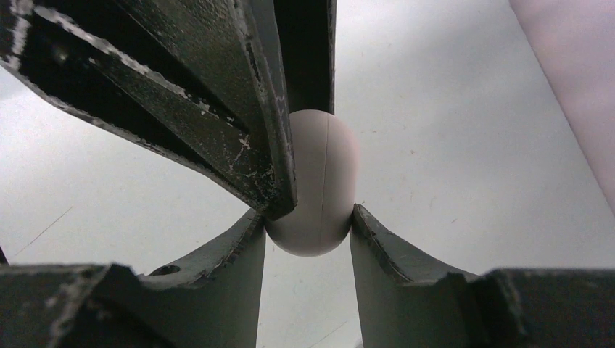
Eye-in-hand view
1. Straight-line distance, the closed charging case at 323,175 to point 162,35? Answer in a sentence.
The real-world distance between the closed charging case at 323,175 and point 162,35 is approximately 7.1 cm.
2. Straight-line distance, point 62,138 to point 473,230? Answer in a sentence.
The real-world distance between point 62,138 and point 473,230 is approximately 49.9 cm.
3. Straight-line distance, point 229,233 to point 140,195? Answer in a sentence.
The real-world distance between point 229,233 and point 140,195 is approximately 28.2 cm.
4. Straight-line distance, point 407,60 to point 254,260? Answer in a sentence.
The real-world distance between point 407,60 and point 254,260 is approximately 38.4 cm.
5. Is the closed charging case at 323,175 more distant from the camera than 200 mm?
No
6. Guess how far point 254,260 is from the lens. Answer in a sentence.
The distance from the camera to point 254,260 is 11.2 cm.
